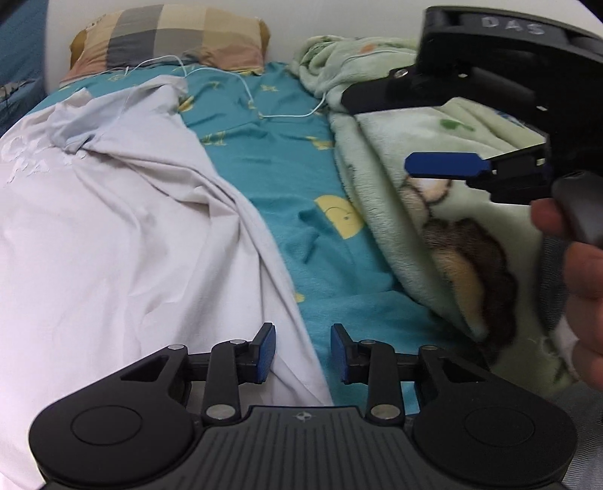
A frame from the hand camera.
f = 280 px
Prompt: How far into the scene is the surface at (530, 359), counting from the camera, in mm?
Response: 166

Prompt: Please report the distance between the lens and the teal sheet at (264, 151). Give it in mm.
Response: 398

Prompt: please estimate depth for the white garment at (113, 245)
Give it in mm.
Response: 192

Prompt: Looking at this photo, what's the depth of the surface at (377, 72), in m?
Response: 0.380

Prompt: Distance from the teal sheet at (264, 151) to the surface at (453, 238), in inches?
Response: 11.8

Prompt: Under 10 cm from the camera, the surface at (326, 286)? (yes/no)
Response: No

